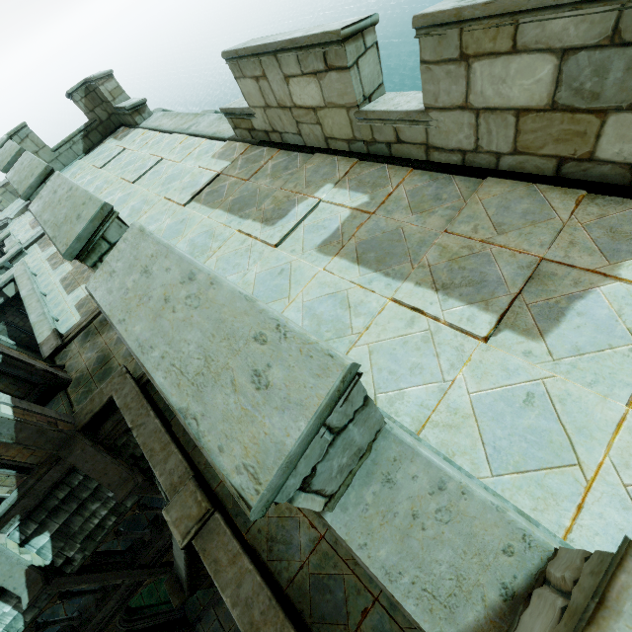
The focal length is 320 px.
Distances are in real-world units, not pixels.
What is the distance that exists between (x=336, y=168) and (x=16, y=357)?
11863 mm

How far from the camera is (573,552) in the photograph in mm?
1029

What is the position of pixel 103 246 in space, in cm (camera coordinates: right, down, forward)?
(-208, -68, 309)

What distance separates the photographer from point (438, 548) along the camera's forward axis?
142 cm

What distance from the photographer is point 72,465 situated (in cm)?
951

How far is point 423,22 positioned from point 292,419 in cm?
343

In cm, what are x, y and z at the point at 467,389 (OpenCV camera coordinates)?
(107, 52, 224)

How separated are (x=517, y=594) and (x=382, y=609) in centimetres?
556

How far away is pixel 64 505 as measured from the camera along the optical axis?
936cm

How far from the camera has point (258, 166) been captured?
5.34 m

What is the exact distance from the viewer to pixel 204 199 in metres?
5.39

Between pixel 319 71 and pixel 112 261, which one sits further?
pixel 319 71

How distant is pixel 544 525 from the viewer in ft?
5.65

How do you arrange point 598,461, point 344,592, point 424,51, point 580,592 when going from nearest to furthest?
1. point 580,592
2. point 598,461
3. point 424,51
4. point 344,592

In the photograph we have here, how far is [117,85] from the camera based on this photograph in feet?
31.3

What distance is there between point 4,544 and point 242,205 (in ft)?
38.1

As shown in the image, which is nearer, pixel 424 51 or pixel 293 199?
pixel 424 51

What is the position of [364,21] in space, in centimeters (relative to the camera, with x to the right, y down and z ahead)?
(52, -316, 339)

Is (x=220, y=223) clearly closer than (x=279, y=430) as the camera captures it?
No

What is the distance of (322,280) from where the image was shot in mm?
3322

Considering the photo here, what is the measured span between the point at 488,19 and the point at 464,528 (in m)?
3.44

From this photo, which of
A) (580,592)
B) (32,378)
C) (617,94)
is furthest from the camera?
(32,378)

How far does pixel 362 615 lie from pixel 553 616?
6.13m
